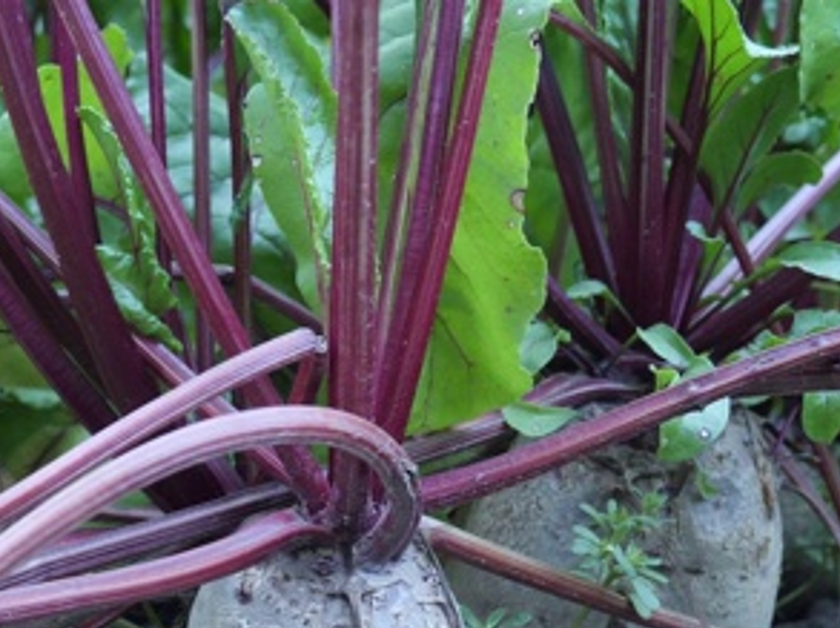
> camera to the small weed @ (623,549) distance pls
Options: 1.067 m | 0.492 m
1.067 m
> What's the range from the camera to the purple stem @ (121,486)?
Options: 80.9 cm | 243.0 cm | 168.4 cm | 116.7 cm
80.9 cm
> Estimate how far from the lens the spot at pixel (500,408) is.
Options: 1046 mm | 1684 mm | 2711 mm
1046 mm
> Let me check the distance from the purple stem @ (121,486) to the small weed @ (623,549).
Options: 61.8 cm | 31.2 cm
31.2 cm
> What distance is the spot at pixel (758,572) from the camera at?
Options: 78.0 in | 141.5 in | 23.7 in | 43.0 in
43.0 in
